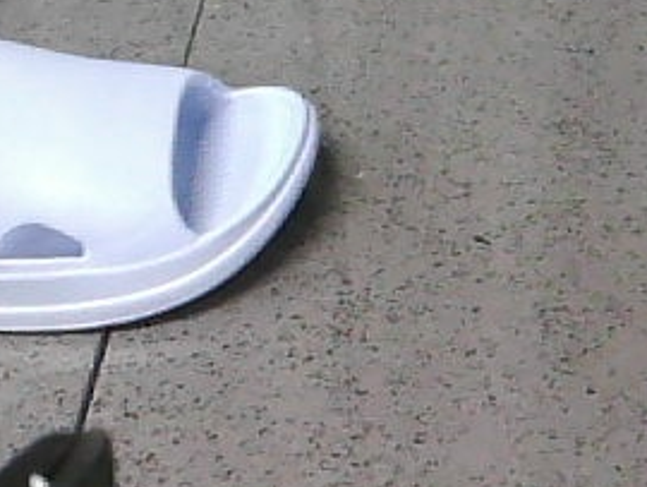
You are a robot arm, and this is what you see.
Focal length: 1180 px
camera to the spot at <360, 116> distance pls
That's 470 mm.
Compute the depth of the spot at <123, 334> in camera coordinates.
Estimated at 394 mm.
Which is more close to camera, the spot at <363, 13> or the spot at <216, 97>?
Pretty sure it's the spot at <216, 97>.
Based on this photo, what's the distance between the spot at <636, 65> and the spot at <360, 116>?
Close to 117 mm.
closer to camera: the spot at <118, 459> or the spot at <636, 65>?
The closer one is the spot at <118, 459>.
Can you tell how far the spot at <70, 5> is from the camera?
The spot at <70, 5> sits about 546 mm away.
